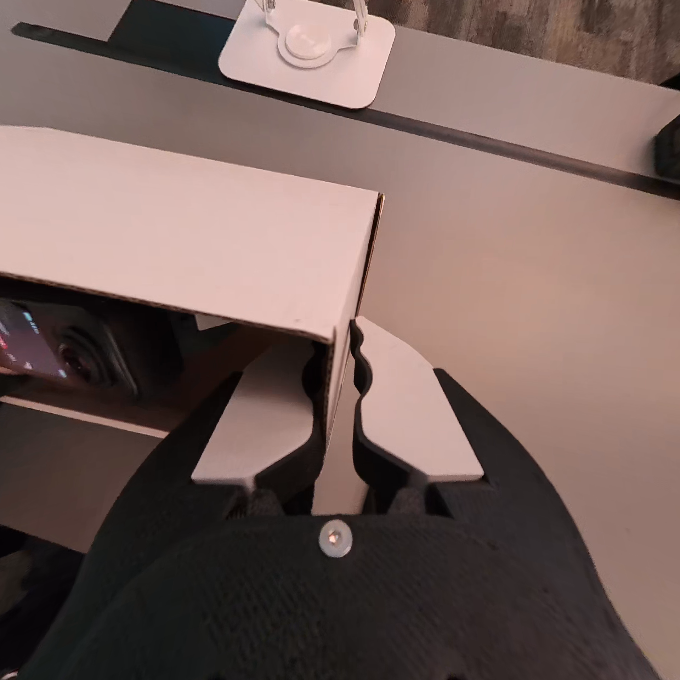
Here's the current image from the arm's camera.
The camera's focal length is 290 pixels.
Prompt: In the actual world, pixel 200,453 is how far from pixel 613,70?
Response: 85.9in.

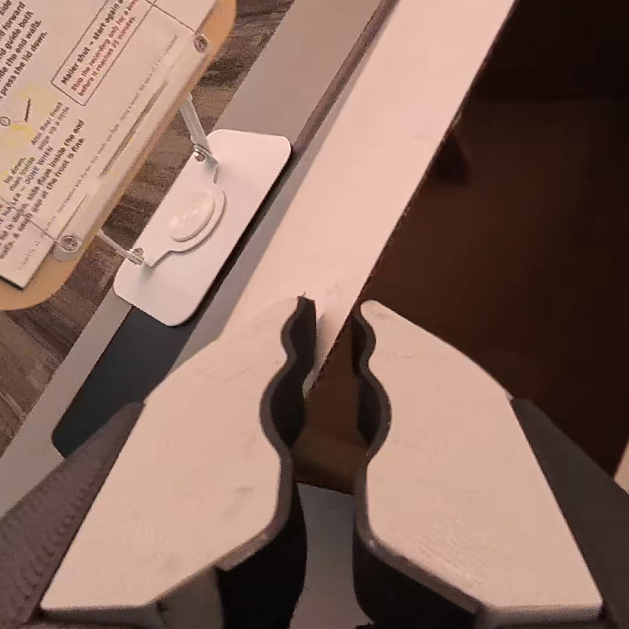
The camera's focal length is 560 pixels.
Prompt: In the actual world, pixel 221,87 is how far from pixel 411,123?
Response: 93.0in.

